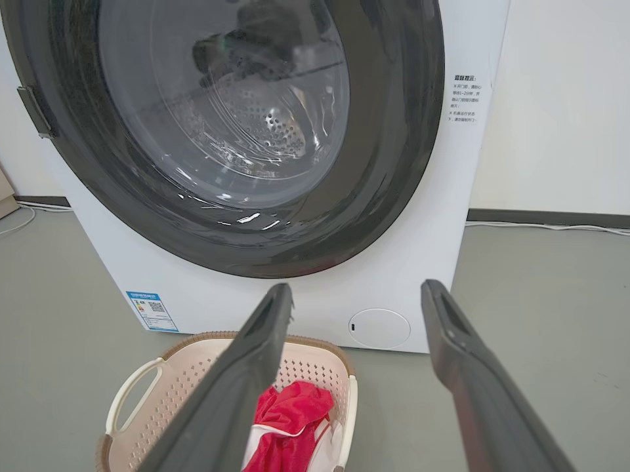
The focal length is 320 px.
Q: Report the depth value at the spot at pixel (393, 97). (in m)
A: 0.303 m.
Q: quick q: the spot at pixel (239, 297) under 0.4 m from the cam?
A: No.
